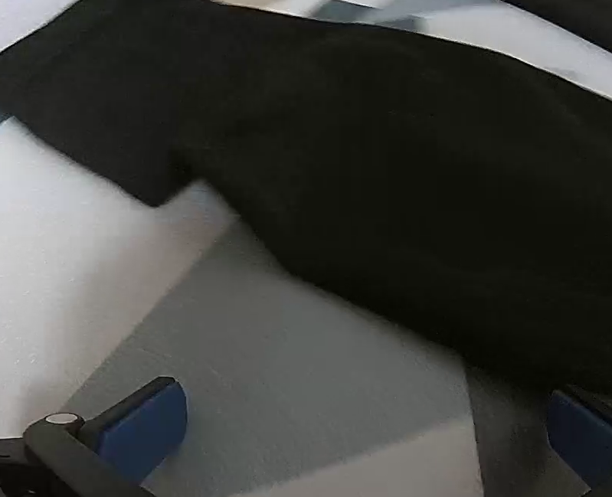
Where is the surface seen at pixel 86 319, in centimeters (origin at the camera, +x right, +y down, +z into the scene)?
(-6.8, 2.2, 16.6)

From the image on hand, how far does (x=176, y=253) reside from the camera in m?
0.186

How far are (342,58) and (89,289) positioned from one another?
0.134 m

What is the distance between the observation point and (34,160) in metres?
0.202

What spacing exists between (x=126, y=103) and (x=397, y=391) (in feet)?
0.496

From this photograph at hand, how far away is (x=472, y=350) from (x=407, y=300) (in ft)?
0.082

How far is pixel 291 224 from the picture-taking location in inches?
7.30

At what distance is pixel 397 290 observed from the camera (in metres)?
0.172

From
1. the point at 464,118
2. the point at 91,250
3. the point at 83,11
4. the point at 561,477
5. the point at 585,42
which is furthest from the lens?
the point at 585,42

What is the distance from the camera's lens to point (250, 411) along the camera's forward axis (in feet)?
0.505

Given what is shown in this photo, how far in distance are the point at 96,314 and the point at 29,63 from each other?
0.420 feet

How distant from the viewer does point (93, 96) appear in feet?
0.713

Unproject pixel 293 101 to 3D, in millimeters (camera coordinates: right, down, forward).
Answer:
(-5, -56, 215)

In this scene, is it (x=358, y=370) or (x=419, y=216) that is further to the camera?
(x=419, y=216)

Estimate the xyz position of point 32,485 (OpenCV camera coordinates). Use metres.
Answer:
(-0.049, 0.041, 0.087)

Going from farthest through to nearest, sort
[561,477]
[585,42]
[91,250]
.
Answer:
[585,42] > [91,250] > [561,477]

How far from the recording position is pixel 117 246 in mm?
185

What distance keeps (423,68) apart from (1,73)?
183 millimetres

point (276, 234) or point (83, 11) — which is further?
point (83, 11)

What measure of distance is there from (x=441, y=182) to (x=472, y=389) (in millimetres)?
72

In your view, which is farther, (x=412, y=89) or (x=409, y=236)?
(x=412, y=89)

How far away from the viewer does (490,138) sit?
0.202 meters

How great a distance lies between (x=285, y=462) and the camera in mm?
145
